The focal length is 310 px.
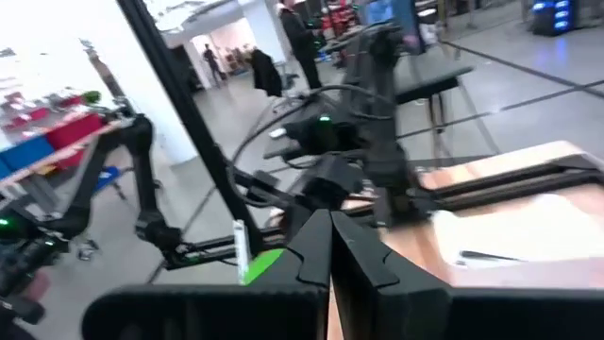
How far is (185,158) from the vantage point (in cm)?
428.3

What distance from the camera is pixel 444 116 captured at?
149.8 centimetres

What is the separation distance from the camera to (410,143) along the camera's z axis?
9.155 ft

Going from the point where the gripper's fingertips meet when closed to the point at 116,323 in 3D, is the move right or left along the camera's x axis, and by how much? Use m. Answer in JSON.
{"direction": "left", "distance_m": 0.032}

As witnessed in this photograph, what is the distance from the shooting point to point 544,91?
280.8cm

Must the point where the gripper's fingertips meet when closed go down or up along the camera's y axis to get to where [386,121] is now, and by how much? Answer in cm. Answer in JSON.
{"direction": "up", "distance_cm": 11.7}

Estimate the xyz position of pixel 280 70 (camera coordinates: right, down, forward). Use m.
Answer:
(-0.364, -1.722, 5.168)

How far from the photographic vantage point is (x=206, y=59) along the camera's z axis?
5.095 m

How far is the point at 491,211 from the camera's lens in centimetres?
62.3

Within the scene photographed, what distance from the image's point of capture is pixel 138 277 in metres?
2.546

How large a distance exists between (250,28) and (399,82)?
4568 millimetres

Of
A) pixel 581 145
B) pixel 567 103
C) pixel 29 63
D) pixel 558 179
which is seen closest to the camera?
pixel 558 179

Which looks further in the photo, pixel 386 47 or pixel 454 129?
pixel 454 129

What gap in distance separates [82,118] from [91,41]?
123.4 centimetres

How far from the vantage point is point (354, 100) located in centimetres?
49.0

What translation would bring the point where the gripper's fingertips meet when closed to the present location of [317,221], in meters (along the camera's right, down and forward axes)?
(-0.006, -0.003, -0.013)

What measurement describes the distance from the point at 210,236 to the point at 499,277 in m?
2.539

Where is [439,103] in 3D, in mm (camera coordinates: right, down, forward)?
(659, -332, 1468)

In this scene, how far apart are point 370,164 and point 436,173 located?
28.2 cm

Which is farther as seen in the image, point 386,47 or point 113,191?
point 113,191

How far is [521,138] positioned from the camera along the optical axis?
2.295 meters

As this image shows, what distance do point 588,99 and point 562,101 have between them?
159mm

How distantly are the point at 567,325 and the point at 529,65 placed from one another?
437.1cm

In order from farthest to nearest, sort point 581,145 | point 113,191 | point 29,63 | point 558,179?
point 113,191 > point 29,63 > point 581,145 > point 558,179

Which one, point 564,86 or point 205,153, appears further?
point 564,86

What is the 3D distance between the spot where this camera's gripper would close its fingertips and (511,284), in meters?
0.468

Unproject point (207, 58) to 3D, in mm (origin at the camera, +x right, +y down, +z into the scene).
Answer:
(-1592, -1911, 5105)
